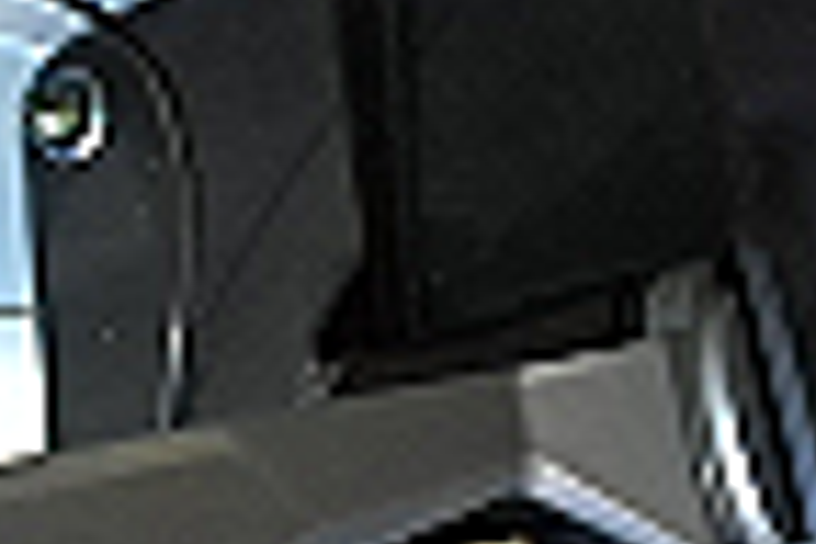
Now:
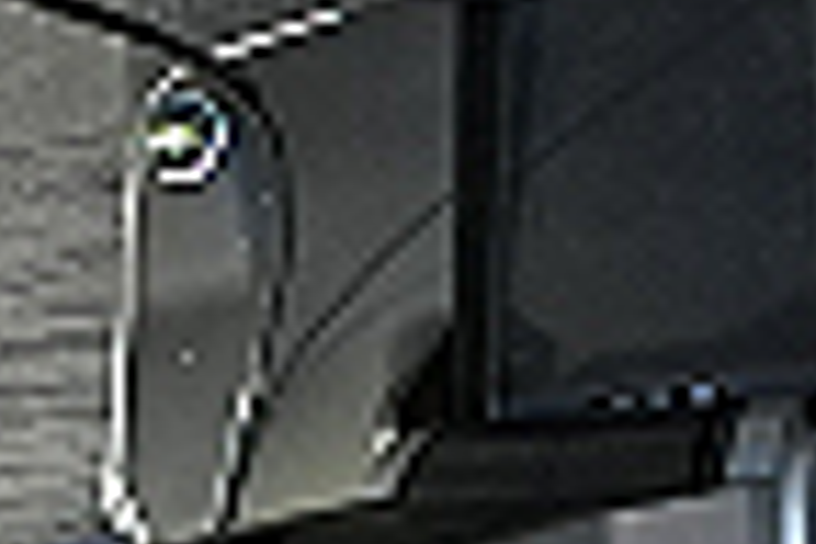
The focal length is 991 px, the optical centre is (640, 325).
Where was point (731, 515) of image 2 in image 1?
[649, 366]
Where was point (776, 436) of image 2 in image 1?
[687, 293]
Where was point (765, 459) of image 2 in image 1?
[678, 313]
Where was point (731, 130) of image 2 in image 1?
[613, 20]
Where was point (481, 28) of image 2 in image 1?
out of view
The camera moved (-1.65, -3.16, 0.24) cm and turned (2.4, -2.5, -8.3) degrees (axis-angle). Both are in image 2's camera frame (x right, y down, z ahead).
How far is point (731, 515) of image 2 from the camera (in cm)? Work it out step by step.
Same point in image 1: (649, 366)
Lens distortion: small
Corrected for the turn = (649, 366) rotated by (-2.4, 2.5, 8.3) degrees = (683, 412)
Shift in y = 412 - 515 = -103 px
Pixels from centre = 412 - 325 = 87 px
Depth = (focal length · move down - pixels from centre · move ahead) / shift = (991 · (-3.16) - 87 · 0.24) / (-103) = (-3131.56 - 20.88) / (-103) = -3152.44 / (-103) = 30.6 cm
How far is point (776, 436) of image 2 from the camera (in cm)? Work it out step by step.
Same point in image 1: (687, 293)
Lens distortion: small
Corrected for the turn = (687, 293) rotated by (-2.4, 2.5, 8.3) degrees = (731, 345)
Shift in y = 345 - 436 = -91 px
Pixels from centre = 345 - 325 = 20 px
Depth = (focal length · move down - pixels from centre · move ahead) / shift = (991 · (-3.16) - 20 · 0.24) / (-91) = (-3131.56 - 4.8) / (-91) = -3136.36 / (-91) = 34.5 cm
